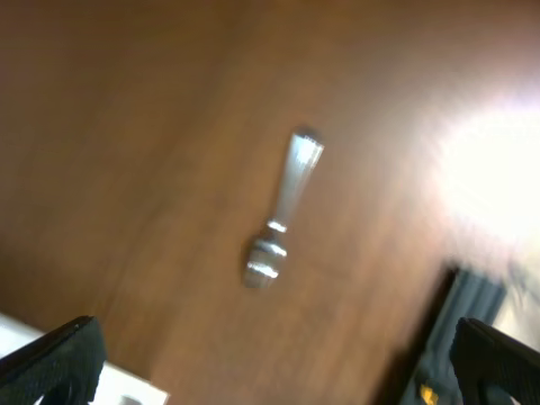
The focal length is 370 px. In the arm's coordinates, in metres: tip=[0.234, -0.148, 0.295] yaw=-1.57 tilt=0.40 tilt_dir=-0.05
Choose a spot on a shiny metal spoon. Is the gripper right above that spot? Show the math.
Shiny metal spoon: at (268, 254)
Where the gripper would land: (268, 226)
Gap right in the image ≈ 0.000 m
Gap up in the image ≈ -0.032 m
Image right, in the arm's axes = (cos(yaw), sin(yaw)) = (cos(-1.57), sin(-1.57)) = (0.001, -1.000)
Image up, in the arm's axes = (-sin(yaw), cos(yaw)) = (1.000, 0.001)
Move = gap right × image right + gap up × image up = 0.000 × (0.001, -1.000) + (-0.032) × (1.000, 0.001) = (-0.032, 0.000) m
Goal = tip + move = (0.234, -0.148) + (-0.032, 0.000) = (0.202, -0.148) m
Length of the move = √((-0.032)² + 0.000²) = 0.032 m
Lined up (within 0.02 m)? 0.032 ≥ 0.02, so no
